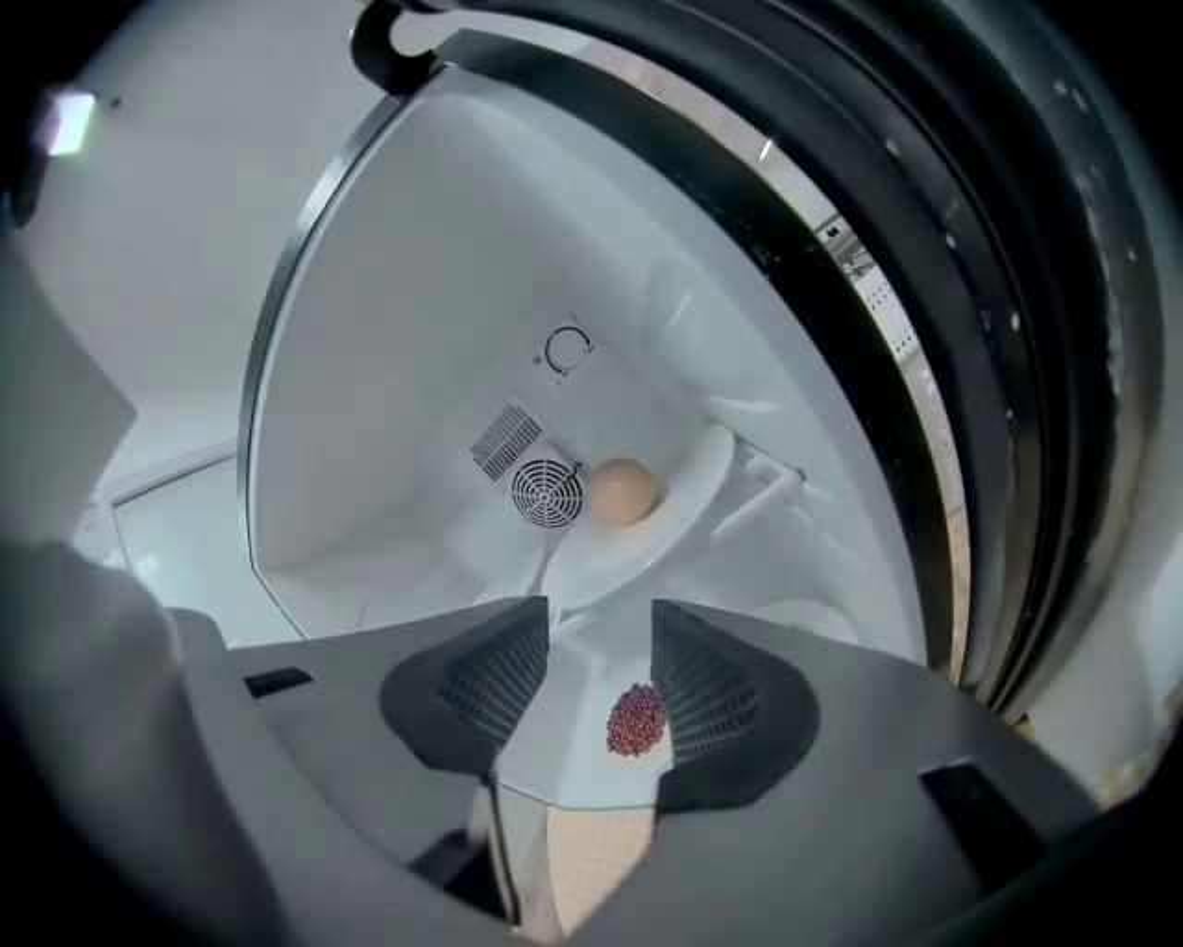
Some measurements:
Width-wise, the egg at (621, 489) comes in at 4.1 cm.
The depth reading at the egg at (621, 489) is 16.4 cm.
